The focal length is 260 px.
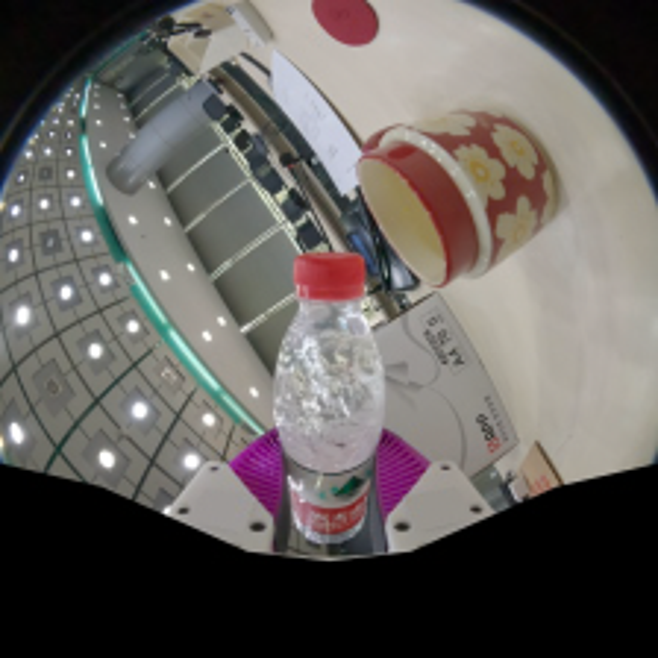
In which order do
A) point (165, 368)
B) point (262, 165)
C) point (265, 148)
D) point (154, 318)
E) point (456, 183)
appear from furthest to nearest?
point (262, 165), point (154, 318), point (165, 368), point (265, 148), point (456, 183)

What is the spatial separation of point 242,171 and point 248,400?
463.3 cm

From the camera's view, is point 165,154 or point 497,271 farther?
point 165,154

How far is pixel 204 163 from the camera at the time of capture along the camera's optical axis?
14.598 ft

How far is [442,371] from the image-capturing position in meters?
0.370

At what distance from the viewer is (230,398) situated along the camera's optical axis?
3473 millimetres

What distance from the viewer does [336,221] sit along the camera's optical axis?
1.499m

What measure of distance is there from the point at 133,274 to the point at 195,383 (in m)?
1.825

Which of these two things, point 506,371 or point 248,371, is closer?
point 506,371

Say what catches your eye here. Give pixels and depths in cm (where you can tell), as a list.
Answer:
- red-and-cream cup [465, 189]: 7.8 cm
- water bottle [330, 398]

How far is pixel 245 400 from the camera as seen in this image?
12.393 ft

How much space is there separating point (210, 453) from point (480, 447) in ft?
9.490

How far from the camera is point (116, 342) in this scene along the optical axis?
1935 millimetres

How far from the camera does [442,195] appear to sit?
82 millimetres

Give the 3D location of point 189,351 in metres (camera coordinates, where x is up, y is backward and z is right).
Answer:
(-0.327, -3.188, -1.968)

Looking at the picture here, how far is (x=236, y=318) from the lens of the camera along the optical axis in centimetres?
522.7

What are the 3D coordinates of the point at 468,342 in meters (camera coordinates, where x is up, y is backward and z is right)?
(-0.023, -0.368, 0.220)

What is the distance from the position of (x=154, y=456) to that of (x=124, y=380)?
0.787 metres
